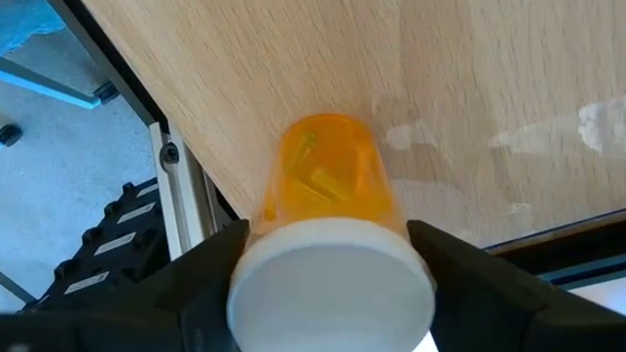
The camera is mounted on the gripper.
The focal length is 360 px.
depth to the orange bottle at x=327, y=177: 9.3 cm
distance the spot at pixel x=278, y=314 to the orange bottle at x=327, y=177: 3.5 cm
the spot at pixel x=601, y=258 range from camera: 16.1 cm
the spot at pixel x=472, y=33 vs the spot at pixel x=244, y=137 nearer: The spot at pixel x=472, y=33
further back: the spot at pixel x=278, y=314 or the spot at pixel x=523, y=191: The spot at pixel x=523, y=191
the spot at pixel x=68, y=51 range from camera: 95.2 cm
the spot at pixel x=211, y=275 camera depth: 6.9 cm
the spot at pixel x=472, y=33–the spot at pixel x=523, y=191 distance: 6.5 cm
